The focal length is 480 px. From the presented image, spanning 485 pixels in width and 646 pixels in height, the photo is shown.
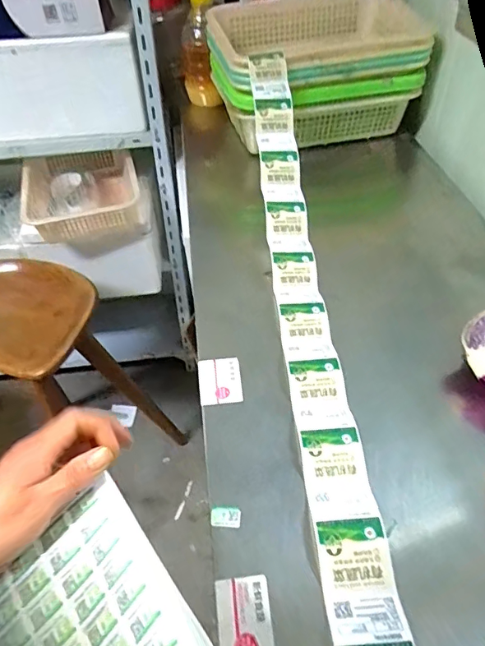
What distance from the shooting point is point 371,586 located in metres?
0.383

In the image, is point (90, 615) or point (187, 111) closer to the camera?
point (90, 615)

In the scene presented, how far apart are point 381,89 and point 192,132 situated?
47.2 cm

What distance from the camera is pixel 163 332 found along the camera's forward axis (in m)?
1.695

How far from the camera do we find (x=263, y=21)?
87.2 centimetres

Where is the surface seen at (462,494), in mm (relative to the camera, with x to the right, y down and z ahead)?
(201, 157, 442)

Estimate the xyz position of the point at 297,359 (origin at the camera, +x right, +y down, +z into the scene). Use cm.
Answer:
(6.2, 4.1, 53.8)

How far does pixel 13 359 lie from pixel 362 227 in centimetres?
70.0

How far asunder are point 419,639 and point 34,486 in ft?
1.028

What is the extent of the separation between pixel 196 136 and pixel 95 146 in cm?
23.7

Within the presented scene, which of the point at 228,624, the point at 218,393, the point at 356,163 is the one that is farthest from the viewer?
the point at 356,163

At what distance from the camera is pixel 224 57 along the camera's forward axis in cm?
88.4

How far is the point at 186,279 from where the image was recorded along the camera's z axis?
4.702 ft

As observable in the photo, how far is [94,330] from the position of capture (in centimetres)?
174.2

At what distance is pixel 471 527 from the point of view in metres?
0.427

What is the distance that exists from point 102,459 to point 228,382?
19.8 centimetres

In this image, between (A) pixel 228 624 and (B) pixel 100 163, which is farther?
(B) pixel 100 163

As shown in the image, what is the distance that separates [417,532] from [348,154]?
66.6cm

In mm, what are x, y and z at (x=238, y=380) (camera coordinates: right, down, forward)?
(-4, 63, 533)

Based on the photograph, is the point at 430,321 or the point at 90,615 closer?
the point at 90,615

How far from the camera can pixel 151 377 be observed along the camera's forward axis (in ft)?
5.934

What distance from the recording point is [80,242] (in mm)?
1138

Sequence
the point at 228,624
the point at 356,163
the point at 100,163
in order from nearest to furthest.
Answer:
1. the point at 228,624
2. the point at 356,163
3. the point at 100,163
